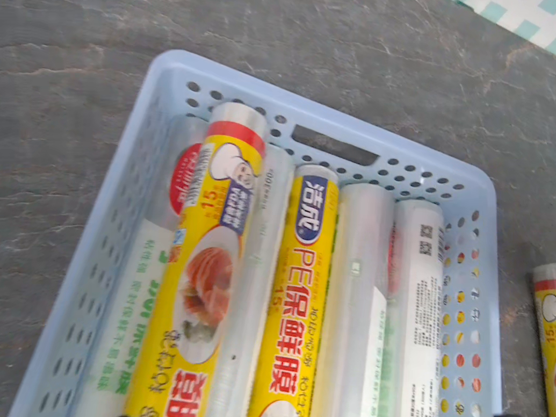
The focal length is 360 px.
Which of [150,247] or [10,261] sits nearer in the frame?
[150,247]

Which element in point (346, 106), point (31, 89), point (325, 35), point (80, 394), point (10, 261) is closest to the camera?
point (80, 394)

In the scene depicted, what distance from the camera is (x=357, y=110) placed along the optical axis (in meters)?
0.366

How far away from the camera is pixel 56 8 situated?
0.320 meters

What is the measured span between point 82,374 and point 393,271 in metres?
0.214

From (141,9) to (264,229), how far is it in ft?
0.743

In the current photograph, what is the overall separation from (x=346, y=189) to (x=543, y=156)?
30.4 cm

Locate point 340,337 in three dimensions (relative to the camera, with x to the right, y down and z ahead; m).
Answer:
(0.044, 0.083, 0.238)

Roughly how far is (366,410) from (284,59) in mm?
298

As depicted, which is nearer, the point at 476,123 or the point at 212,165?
the point at 212,165

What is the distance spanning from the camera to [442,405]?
9.67 inches

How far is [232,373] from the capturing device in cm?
21.3

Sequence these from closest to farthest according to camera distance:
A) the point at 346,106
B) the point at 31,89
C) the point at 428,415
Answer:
the point at 428,415
the point at 31,89
the point at 346,106

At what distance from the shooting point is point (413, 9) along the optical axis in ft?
1.444

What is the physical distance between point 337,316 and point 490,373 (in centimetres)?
10.5

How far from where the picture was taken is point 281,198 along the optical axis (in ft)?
0.863

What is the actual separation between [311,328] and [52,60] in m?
0.275

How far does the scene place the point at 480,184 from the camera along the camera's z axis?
26.7 cm

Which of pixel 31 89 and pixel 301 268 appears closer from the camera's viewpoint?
pixel 301 268

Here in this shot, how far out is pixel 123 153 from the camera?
0.204 meters

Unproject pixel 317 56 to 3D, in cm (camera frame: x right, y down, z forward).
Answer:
(4.3, -14.3, 37.6)

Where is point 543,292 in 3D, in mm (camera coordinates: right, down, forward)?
(261, 77, 326)

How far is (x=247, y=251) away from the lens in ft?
0.778
